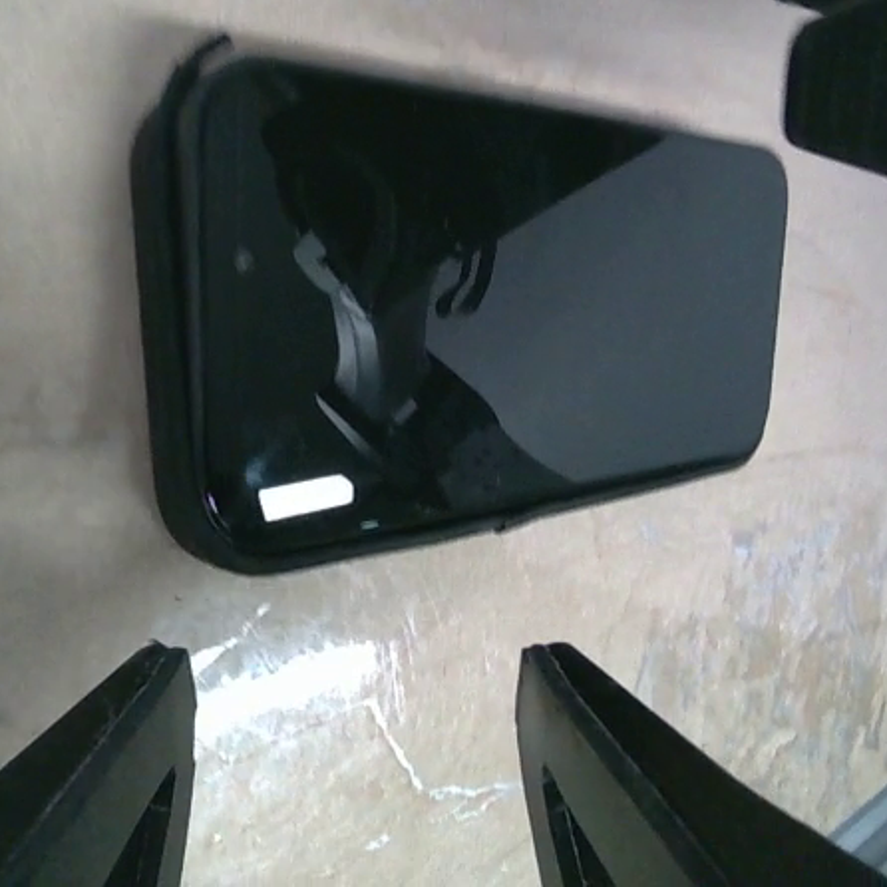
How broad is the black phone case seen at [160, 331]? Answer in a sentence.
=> The black phone case seen at [160, 331] is roughly 75 mm across.
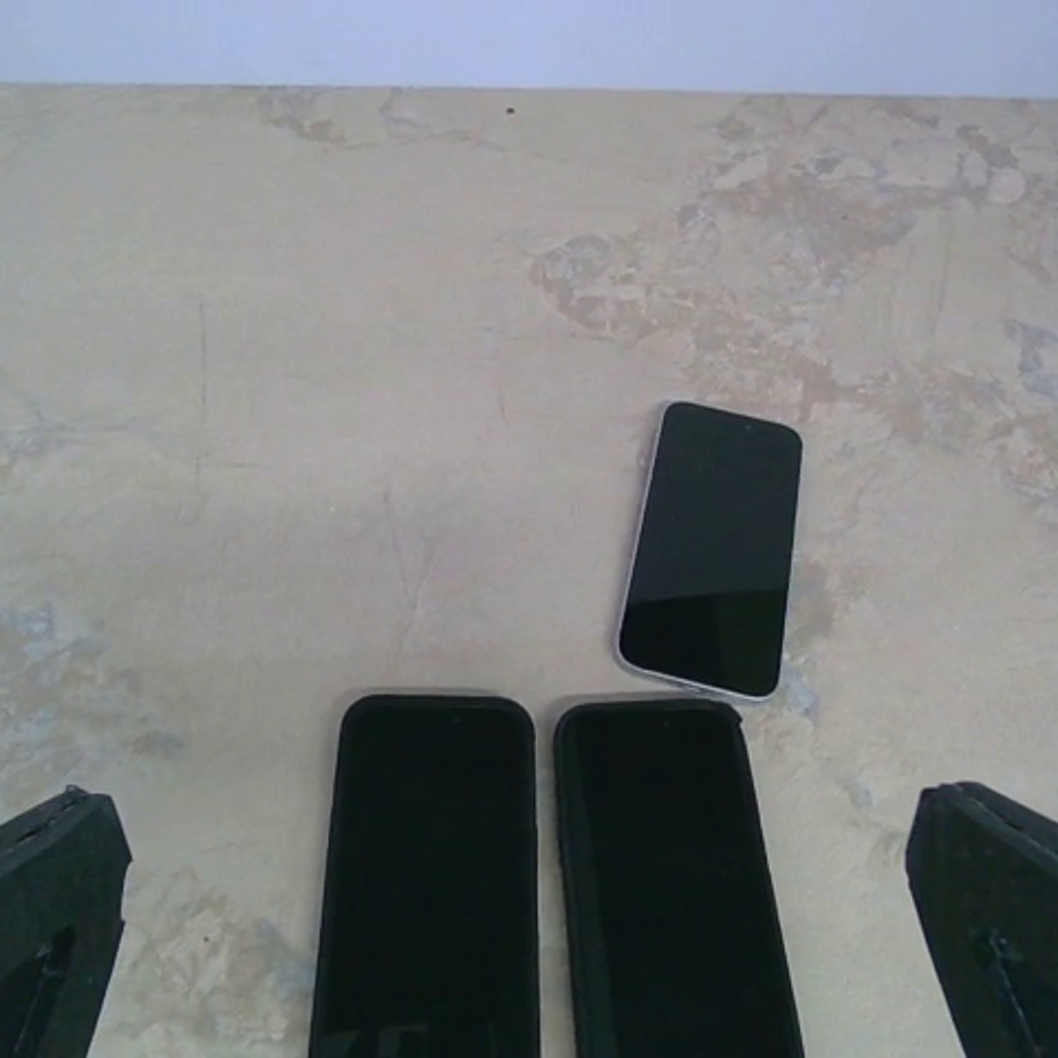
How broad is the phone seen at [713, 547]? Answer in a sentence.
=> The phone seen at [713, 547] is roughly 70 mm across.
